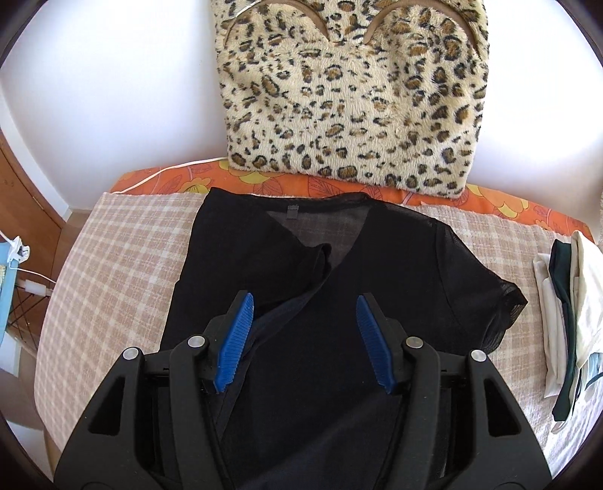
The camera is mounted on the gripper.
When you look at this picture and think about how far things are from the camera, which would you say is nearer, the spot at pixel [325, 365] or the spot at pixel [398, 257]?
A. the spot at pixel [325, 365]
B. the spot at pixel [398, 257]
A
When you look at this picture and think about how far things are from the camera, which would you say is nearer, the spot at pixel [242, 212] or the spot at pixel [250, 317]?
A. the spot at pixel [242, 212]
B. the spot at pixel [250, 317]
B
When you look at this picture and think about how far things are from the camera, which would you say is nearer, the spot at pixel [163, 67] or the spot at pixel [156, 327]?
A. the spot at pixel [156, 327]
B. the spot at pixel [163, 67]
A
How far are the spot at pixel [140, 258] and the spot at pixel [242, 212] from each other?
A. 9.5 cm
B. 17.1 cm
B
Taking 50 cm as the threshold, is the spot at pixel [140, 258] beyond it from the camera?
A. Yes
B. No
B
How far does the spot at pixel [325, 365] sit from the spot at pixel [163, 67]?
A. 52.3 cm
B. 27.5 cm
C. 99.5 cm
A
